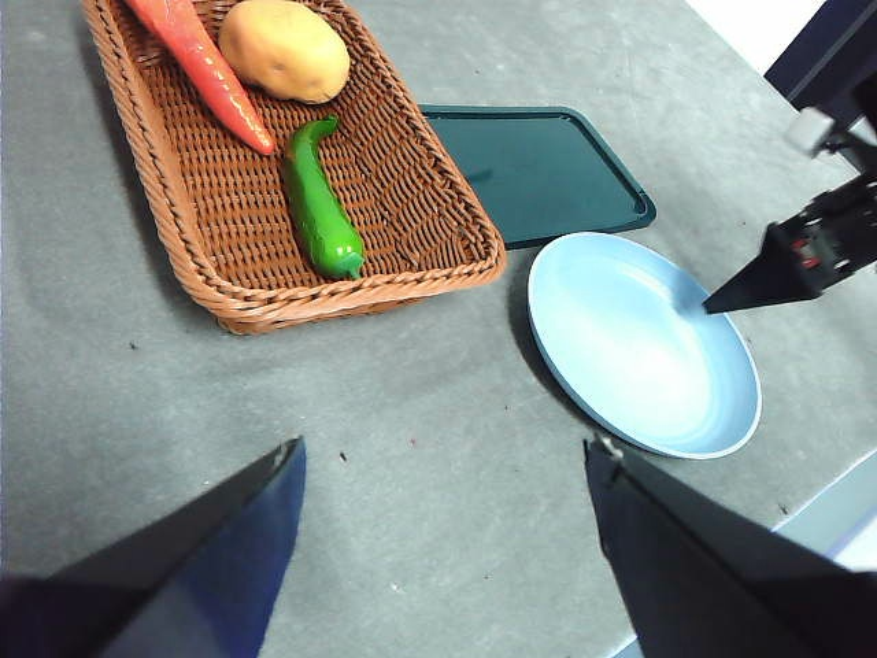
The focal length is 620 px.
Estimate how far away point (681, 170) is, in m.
0.680
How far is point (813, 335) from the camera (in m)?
0.593
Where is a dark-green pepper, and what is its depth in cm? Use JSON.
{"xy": [333, 243], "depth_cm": 36.0}
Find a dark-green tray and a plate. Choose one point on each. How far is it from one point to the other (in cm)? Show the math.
Dark-green tray: at (543, 172), depth ~ 56.8 cm
Plate: at (655, 369), depth ~ 47.4 cm
Gap across the image ~ 18.8 cm
Depth gap = 56.8 - 47.4 = 9.4 cm
Distance = sqrt(gap across the image**2 + depth gap**2) = sqrt(18.8**2 + 9.4**2) = 21.0 cm
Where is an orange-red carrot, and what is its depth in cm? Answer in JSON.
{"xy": [196, 44], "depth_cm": 38.6}
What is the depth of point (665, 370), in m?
0.477
